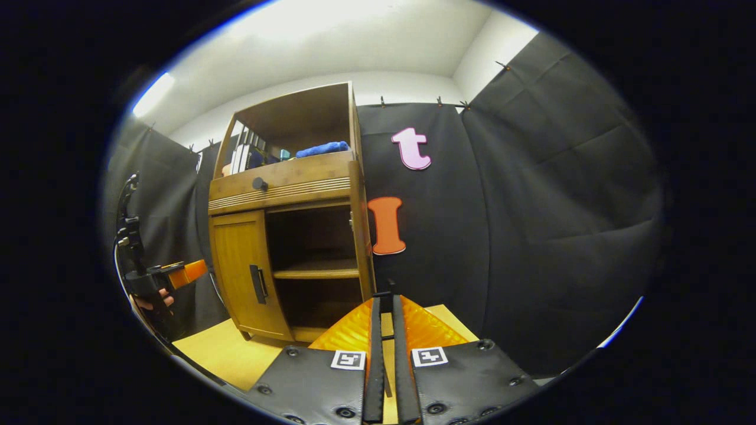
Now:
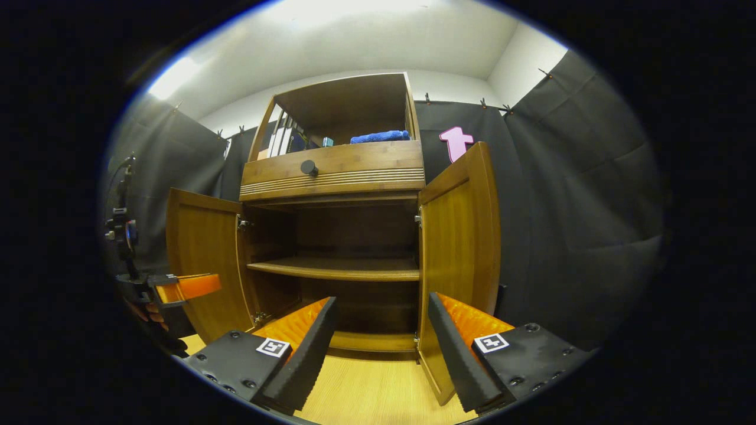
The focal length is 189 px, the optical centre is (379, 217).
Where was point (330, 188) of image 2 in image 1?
[278, 200]
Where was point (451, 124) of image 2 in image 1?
[404, 125]
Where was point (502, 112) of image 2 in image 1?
[459, 109]
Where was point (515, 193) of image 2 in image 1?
[470, 189]
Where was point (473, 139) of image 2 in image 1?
[426, 138]
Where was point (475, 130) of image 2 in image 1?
[429, 129]
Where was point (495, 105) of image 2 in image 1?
[451, 102]
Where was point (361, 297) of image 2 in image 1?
[327, 298]
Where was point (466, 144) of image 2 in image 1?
[419, 144]
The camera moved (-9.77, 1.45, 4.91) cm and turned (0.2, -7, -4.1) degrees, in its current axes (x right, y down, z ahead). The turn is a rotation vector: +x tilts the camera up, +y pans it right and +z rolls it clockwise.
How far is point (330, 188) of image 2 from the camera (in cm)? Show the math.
Same point in image 1: (278, 200)
Lens distortion: too large to triangulate
Depth ≈ 45.6 cm
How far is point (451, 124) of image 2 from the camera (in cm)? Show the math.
Same point in image 1: (404, 125)
Lens distortion: too large to triangulate
Depth ≈ 86.1 cm
